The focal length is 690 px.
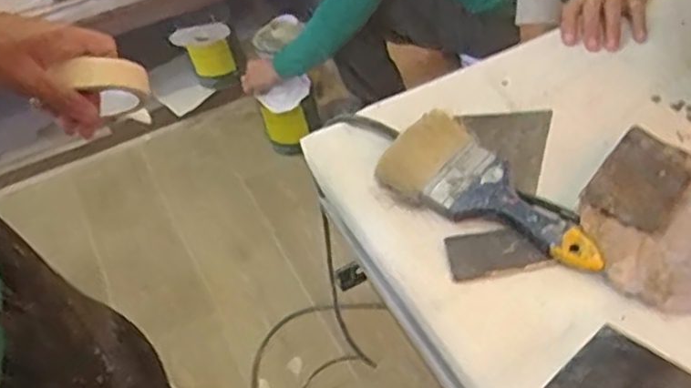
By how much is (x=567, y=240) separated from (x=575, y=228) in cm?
1.2

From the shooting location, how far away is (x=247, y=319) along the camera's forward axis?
1476 mm

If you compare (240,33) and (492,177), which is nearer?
(492,177)

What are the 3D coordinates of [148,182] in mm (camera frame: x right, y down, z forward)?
(-479, -23, 1825)

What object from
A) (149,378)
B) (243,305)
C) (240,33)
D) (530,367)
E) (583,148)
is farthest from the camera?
(240,33)

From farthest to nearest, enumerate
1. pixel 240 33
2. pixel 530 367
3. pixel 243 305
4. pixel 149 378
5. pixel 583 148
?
pixel 240 33 → pixel 243 305 → pixel 149 378 → pixel 583 148 → pixel 530 367

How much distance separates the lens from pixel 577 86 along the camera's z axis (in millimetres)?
656

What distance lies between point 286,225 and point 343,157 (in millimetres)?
982

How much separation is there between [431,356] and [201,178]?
1.323 meters

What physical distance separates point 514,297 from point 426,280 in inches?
2.79

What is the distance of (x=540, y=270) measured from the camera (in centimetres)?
52.4

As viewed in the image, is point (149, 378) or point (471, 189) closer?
point (471, 189)

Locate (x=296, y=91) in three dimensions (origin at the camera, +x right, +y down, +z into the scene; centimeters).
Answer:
(-10.1, -23.0, 163.3)

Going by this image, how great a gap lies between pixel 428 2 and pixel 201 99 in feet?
2.291

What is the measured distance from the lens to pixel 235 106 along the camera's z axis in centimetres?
188.2

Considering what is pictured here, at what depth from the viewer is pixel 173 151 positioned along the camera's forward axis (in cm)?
188.6

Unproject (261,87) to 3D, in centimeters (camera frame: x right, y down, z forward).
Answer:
(-18.4, -24.1, 166.5)

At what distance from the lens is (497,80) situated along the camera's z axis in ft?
2.252

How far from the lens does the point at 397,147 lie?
0.636 m

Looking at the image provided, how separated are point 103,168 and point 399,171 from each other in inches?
54.34

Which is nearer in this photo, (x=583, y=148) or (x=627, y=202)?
(x=627, y=202)

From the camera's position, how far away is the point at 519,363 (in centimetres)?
47.5

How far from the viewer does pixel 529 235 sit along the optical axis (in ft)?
1.786
